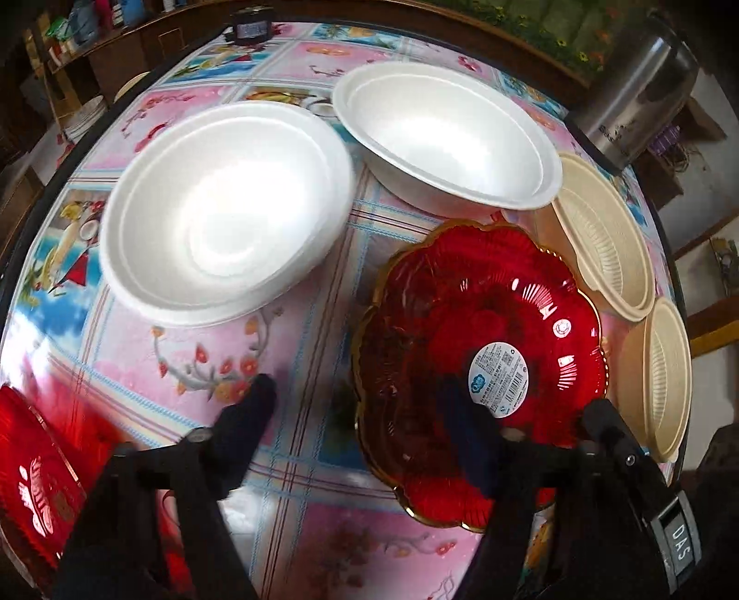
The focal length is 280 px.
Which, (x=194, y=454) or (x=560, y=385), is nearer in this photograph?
(x=194, y=454)

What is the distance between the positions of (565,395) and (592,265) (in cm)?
8.2

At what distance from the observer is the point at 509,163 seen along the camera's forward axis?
0.164 meters

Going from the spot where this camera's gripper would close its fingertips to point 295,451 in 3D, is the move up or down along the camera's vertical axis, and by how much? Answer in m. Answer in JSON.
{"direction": "down", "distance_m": 0.036}

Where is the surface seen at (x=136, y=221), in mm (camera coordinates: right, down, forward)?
(-118, -44, 115)

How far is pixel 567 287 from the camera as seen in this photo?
0.141m

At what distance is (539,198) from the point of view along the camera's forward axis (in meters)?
0.121

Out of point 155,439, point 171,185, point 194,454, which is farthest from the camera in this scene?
point 171,185

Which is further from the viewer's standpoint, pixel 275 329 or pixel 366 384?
pixel 275 329

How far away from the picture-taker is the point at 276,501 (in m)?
0.109

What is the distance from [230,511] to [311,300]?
12.0 cm

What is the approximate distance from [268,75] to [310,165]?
7.98 inches

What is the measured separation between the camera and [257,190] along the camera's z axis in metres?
0.149

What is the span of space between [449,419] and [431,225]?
11.8 cm

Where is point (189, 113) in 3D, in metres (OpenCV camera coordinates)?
(-0.153, -0.174, 0.186)

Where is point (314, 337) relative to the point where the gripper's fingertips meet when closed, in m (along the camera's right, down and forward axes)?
(-0.020, -0.017, 0.008)

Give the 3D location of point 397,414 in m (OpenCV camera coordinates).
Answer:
(0.020, 0.054, 0.128)

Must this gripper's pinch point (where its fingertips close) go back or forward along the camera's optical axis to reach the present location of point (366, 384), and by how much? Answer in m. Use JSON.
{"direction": "back", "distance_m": 0.020}

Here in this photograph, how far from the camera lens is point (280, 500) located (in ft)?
0.361

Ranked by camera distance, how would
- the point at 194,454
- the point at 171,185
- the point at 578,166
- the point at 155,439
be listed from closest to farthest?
the point at 194,454 < the point at 155,439 < the point at 171,185 < the point at 578,166

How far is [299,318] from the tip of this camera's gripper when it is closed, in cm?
4.0

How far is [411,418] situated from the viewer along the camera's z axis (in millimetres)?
130

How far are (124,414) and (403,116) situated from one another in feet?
0.880

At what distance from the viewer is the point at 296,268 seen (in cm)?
10.2

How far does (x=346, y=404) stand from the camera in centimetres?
13.0

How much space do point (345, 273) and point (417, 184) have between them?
6.0 cm

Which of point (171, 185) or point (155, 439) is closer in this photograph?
point (155, 439)
